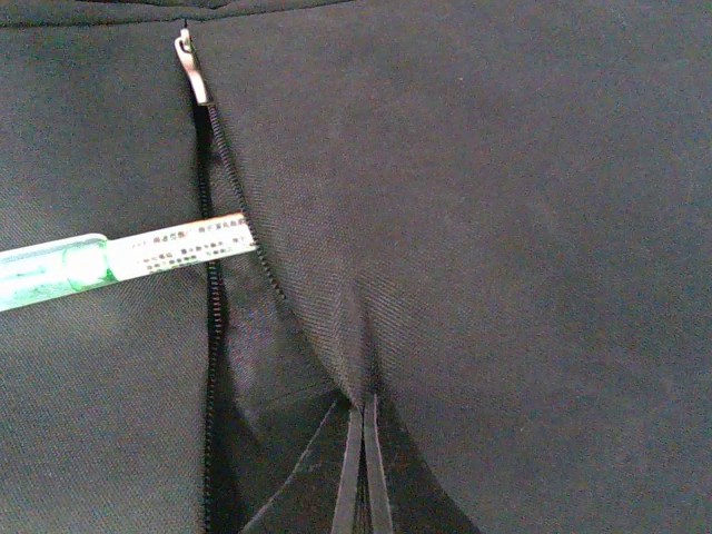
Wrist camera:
> What's the z-distance of the point at (94, 176) from the camera in cm? A rough figure will do. Don't use digits.
thirteen centimetres
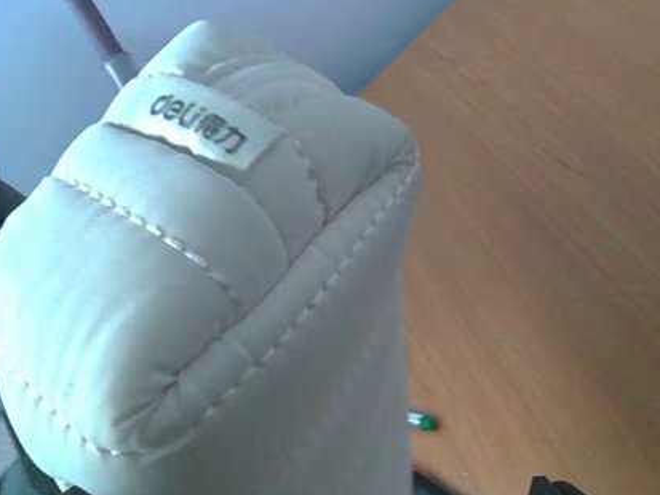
> What's the z-distance of the point at (261, 465) from the camera in cm? A rough figure will do. Don't use digits.
ten centimetres
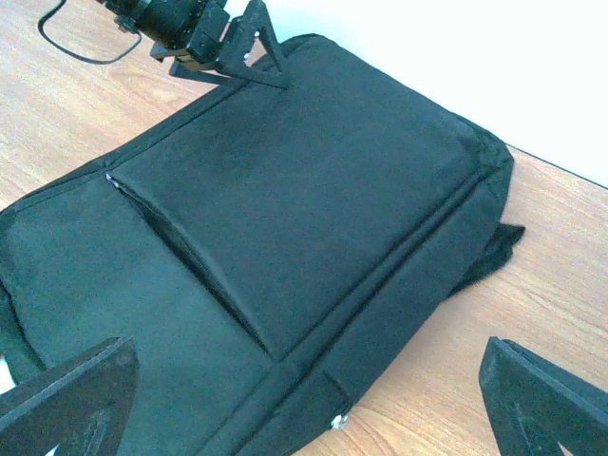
> What's the z-distance of the point at (324, 182) from the camera in cm? A rough figure will do. Don't use digits.
thirty-four centimetres
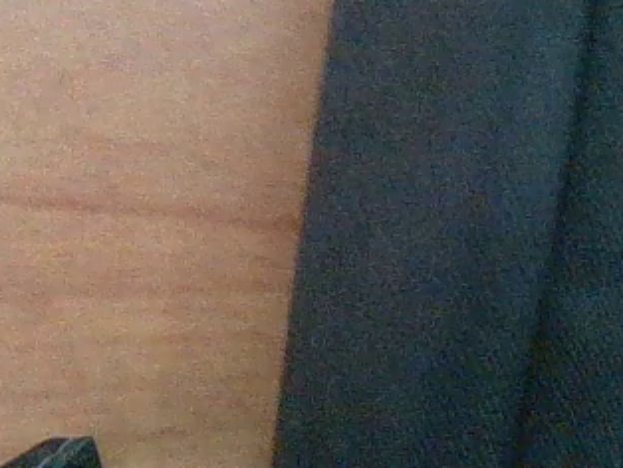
> What's the z-distance of the point at (401, 0) from the camera in cm? A rough figure will do. Don't use digits.
nine centimetres
